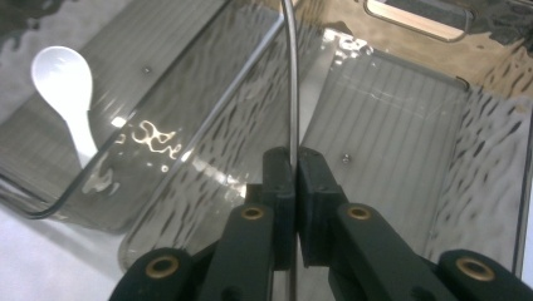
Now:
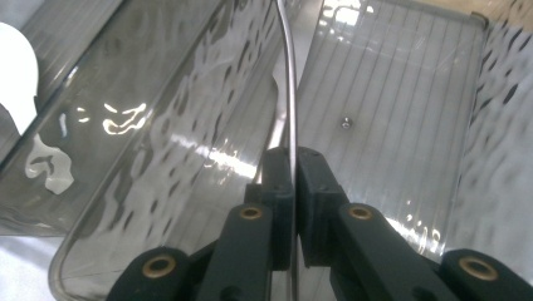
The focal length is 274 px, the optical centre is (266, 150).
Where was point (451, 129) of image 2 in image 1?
[434, 172]
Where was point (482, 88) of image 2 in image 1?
[460, 140]
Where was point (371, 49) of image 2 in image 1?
[373, 95]
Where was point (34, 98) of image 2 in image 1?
[87, 112]
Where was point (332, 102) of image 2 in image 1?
[335, 139]
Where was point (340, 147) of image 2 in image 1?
[339, 178]
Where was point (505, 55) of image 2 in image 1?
[479, 116]
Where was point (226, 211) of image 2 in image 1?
hidden
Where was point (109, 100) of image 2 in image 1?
[160, 123]
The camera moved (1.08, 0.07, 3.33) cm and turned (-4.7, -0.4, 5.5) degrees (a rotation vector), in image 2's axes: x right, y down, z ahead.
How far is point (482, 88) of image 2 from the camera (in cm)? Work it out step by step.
In image 1: (460, 140)
Lens distortion: small
Corrected for the turn = (460, 140) rotated by (4.7, 0.4, -5.5) degrees = (462, 98)
Shift in x = 462 − 482 = -20 px
Pixels from centre = 462 − 266 = 196 px
Depth = (focal length × move right − pixels from centre × move ahead) / shift = (274 × 1.08 − 196 × 3.33) / (-20) = (295.92 − 652.68) / (-20) = -356.76 / (-20) = 17.8 cm
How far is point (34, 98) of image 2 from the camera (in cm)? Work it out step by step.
In image 1: (87, 112)
Lens distortion: small
Corrected for the turn = (87, 112) rotated by (4.7, 0.4, -5.5) degrees = (84, 107)
Shift in x = 84 − 34 = 50 px
Pixels from centre = 84 − 266 = -182 px
Depth = (focal length × move right − pixels from centre × move ahead) / shift = (274 × 1.08 − (-182) × 3.33) / 50 = (295.92 − (-606.06)) / 50 = 901.98 / 50 = 18.0 cm
